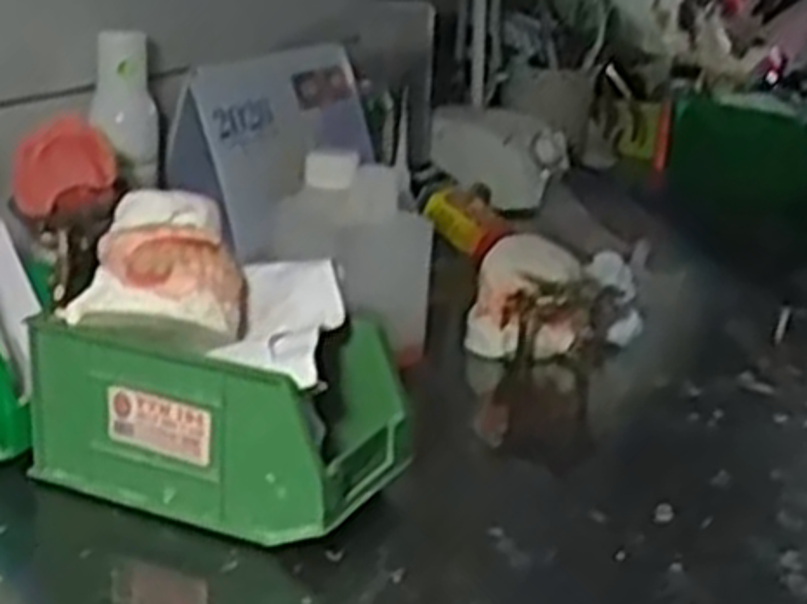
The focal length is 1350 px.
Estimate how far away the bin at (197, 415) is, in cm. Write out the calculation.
Edge pixels: (30, 429), (412, 432)
True span ≈ 19.2 cm
Apparent span = √((412 - 30)² + (432 - 429)²) = 382 px
Depth = focal length × true span / apparent span = 1350 × 19.2 / 382 = 67.9 cm
